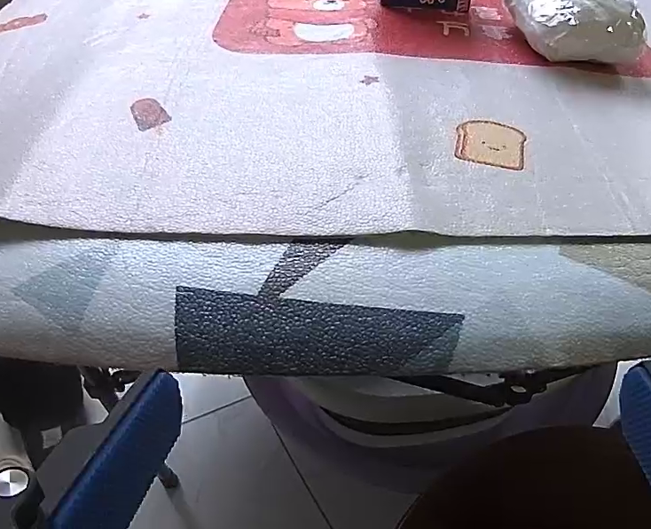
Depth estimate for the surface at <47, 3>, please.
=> 44.4 cm.
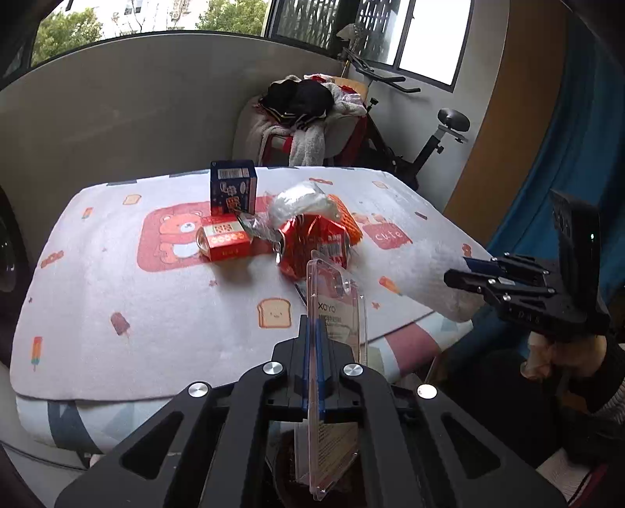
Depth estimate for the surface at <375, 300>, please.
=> 33.2 cm.
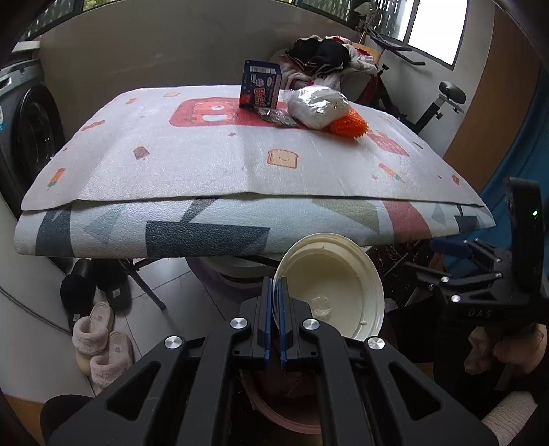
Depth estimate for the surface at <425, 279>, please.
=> 13.9 cm.
